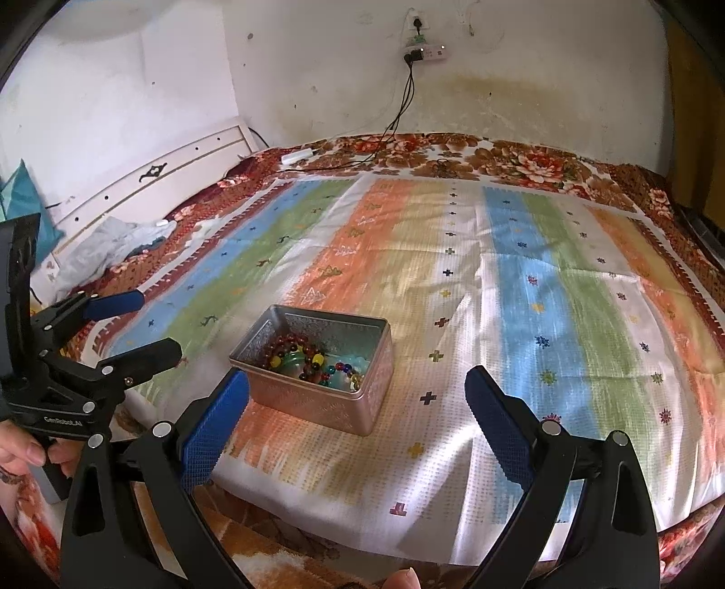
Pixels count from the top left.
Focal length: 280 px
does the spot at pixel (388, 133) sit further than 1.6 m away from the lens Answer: No.
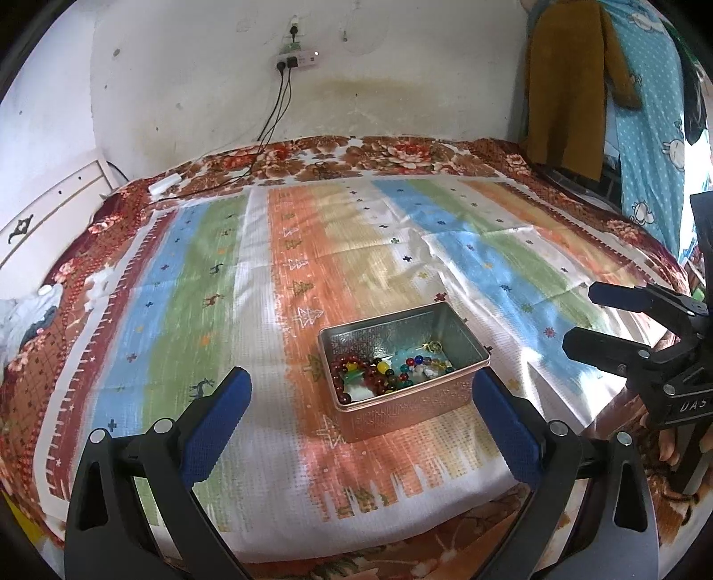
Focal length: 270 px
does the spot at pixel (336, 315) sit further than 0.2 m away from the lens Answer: Yes.
